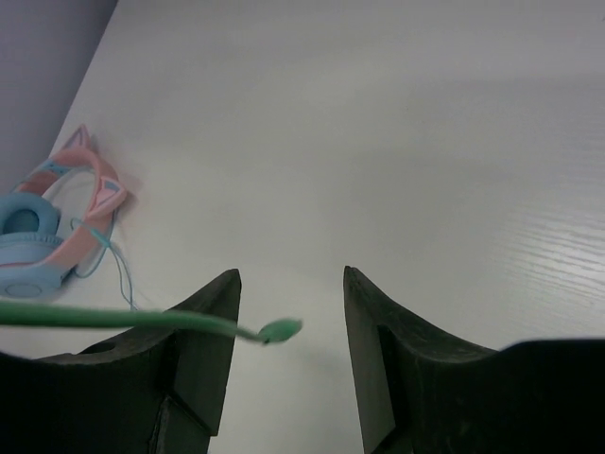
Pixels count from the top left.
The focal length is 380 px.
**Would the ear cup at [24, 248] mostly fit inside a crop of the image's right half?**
no

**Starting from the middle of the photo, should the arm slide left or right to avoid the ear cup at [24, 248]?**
right

